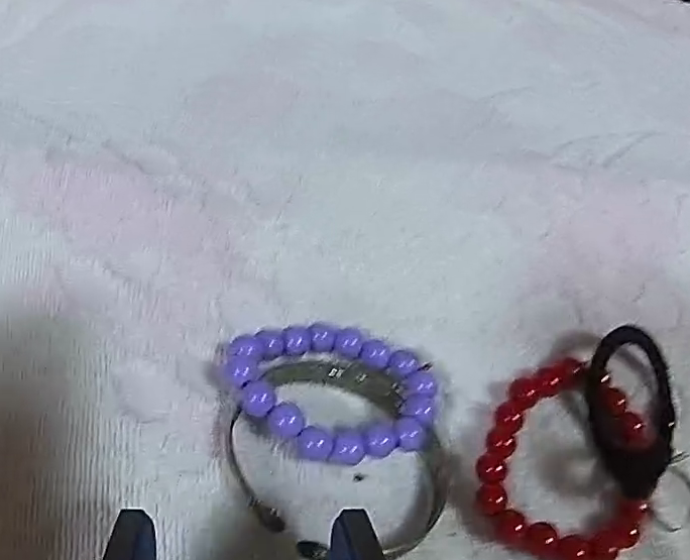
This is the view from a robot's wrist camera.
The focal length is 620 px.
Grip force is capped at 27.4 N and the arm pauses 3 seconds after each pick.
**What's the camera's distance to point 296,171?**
223 millimeters

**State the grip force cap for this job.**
27.4 N

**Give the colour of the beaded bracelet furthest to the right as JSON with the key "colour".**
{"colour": "red"}

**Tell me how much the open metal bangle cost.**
Can't tell from the photo.

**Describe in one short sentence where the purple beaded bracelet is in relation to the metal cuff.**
The purple beaded bracelet is resting on top of the metal cuff.

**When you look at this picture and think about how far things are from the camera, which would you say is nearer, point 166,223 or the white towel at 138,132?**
Point 166,223

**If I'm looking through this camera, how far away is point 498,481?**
158 millimeters

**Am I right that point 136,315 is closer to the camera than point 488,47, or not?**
Yes

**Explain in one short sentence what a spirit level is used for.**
A spirit level is used to check whether a surface is perfectly horizontal or vertical.

